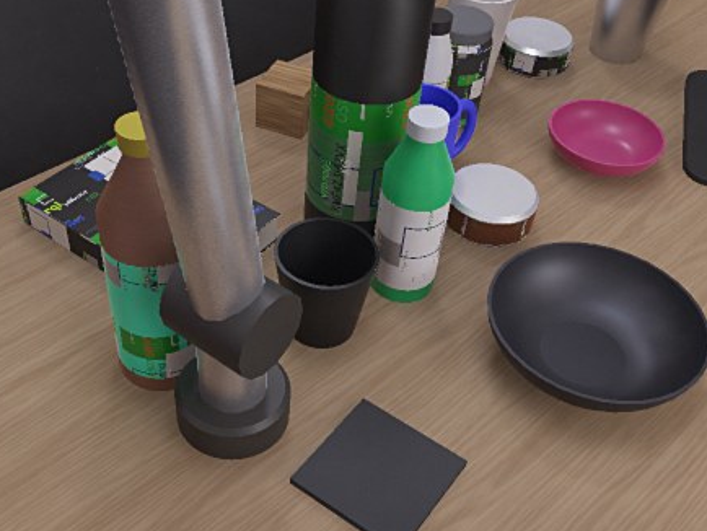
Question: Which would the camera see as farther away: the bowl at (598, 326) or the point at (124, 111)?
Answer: The point at (124, 111).

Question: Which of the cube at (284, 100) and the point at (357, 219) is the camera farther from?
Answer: The cube at (284, 100).

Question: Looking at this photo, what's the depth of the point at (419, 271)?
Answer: 72.0cm.

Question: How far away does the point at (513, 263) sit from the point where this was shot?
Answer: 72.4cm.

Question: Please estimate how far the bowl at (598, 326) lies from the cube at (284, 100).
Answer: 37.2cm.

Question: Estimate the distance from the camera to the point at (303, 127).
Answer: 89.7cm.

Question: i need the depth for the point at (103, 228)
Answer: 55.8cm.

